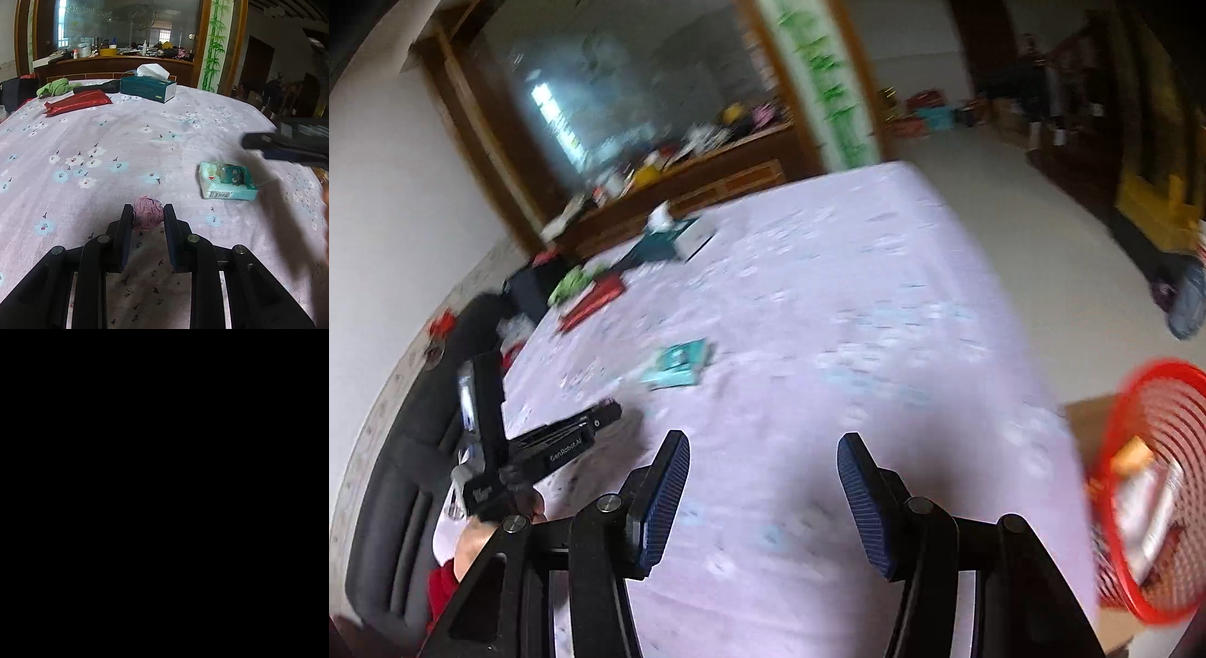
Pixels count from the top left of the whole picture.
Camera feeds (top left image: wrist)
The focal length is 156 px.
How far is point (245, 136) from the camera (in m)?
0.143
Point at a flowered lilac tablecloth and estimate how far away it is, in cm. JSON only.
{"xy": [89, 141], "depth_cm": 24.0}
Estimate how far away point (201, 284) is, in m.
0.047
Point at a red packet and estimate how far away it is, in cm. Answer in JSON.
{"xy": [79, 101], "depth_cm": 33.4}
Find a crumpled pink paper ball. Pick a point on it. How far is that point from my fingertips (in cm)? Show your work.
Where the fingertips would meet: pixel (148, 209), depth ≈ 13.1 cm
Crumpled pink paper ball: pixel (148, 216), depth ≈ 11.0 cm
Ahead = object depth - fingertip depth = 11.0 - 13.1 = -2.1 cm
Right of the fingertips ≈ 0.0 cm
Down from the fingertips ≈ 0.0 cm
Total distance = sqrt(ahead^2 + right^2 + down^2) = sqrt((-2.1)^2 + 0.0^2 + 0.0^2) = 2.1 cm
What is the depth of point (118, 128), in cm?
27.5
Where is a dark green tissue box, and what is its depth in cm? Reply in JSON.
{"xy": [148, 85], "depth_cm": 37.6}
